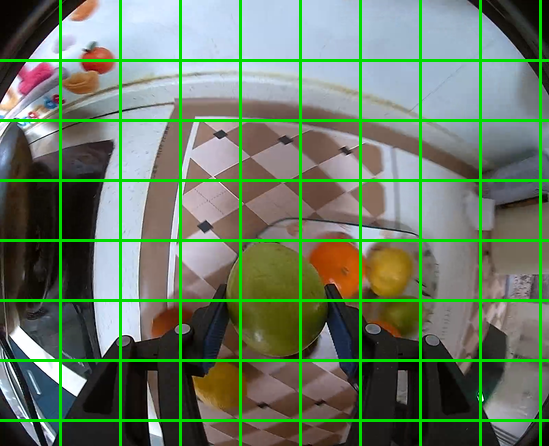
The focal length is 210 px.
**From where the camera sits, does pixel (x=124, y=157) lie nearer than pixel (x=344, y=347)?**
nope

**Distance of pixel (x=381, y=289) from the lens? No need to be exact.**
20 cm

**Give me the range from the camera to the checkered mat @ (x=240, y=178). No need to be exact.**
24 cm

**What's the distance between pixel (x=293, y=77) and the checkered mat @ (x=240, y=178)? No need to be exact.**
15 cm

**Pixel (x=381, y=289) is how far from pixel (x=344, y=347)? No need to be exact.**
15 cm

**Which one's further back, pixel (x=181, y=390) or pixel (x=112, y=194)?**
pixel (x=112, y=194)

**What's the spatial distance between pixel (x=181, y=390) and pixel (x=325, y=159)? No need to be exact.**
27 cm

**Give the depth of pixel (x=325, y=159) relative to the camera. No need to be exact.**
25 cm

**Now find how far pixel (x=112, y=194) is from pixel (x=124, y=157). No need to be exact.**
5 cm

